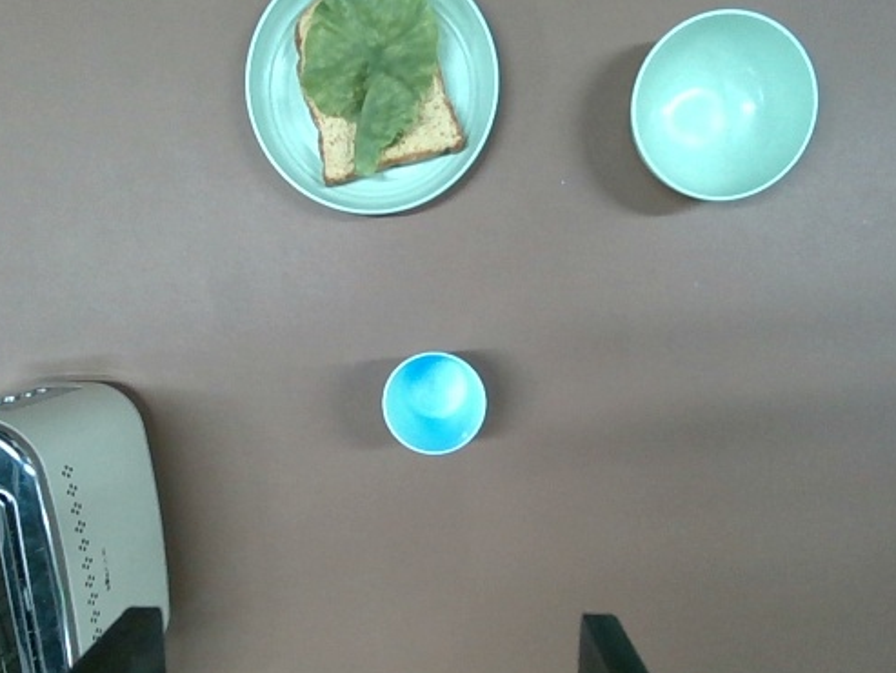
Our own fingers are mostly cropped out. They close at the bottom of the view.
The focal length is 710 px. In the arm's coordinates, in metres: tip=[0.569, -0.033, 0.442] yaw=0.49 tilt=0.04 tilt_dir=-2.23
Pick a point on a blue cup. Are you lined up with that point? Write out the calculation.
Blue cup: pixel (435, 393)
Going straight down, the gripper lands at: (427, 403)
Gap right in the image ≈ 0.006 m
Gap up in the image ≈ 0.008 m
Image right, in the arm's axes = (cos(yaw), sin(yaw)) = (cos(0.49), sin(0.49)) = (0.882, 0.471)
Image up, in the arm's axes = (-sin(yaw), cos(yaw)) = (-0.471, 0.882)
Move = gap right × image right + gap up × image up = 0.006 × (0.882, 0.471) + 0.008 × (-0.471, 0.882) = (0.002, 0.010) m
New position = tip + move = (0.569, -0.033) + (0.002, 0.010) = (0.571, -0.023) m
Length of the move = √(0.002² + 0.010²) = 0.010 m
Lined up (within 0.02 m)? 0.010 < 0.02, so yes
